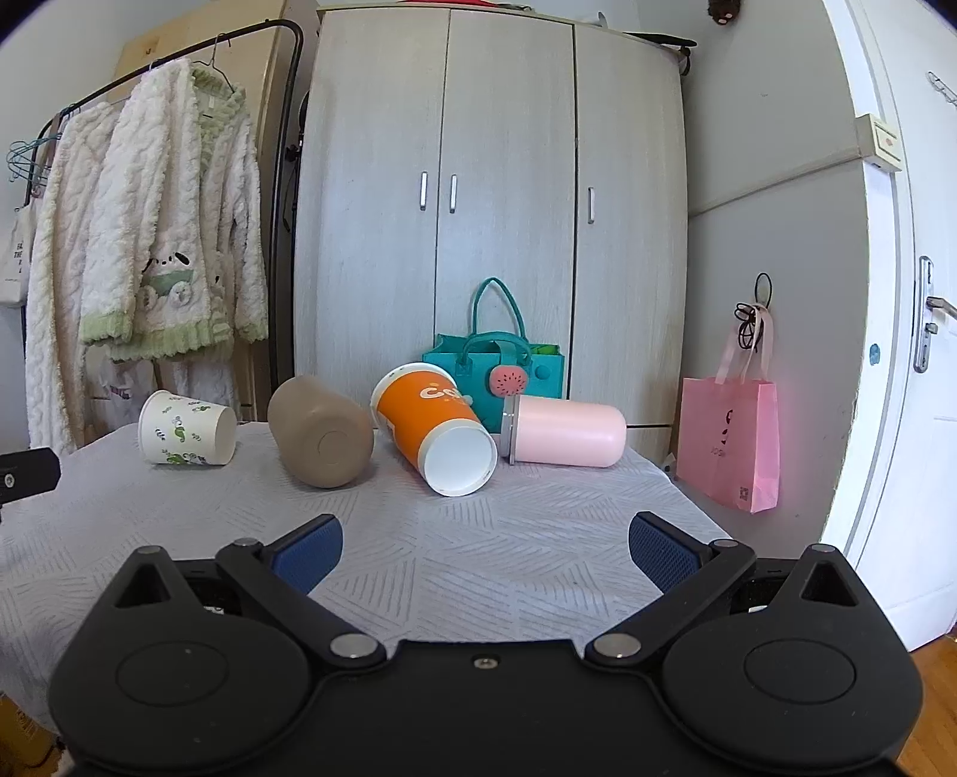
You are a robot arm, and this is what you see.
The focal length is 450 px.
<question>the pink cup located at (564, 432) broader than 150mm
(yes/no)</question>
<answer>no</answer>
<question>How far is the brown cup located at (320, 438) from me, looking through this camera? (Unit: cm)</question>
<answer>30.6cm</answer>
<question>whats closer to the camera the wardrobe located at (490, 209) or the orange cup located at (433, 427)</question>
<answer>the orange cup</answer>
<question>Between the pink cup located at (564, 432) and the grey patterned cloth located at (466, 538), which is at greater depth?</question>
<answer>the pink cup</answer>
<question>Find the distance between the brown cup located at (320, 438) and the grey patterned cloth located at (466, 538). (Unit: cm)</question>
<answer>12.8cm</answer>
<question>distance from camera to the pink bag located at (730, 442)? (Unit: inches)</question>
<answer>32.8in</answer>
